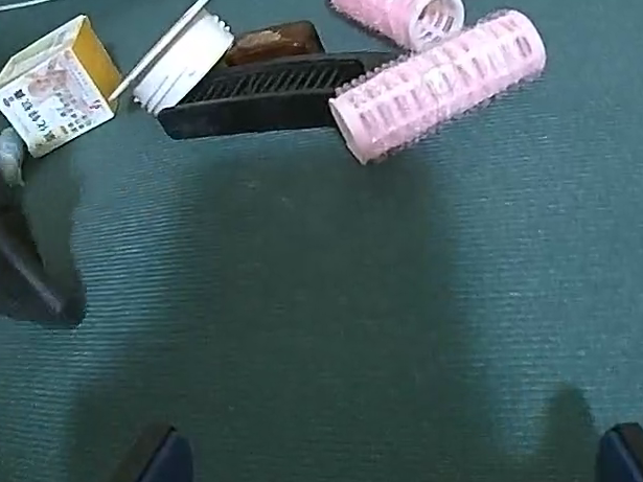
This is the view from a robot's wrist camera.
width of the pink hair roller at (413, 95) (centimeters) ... 2.3
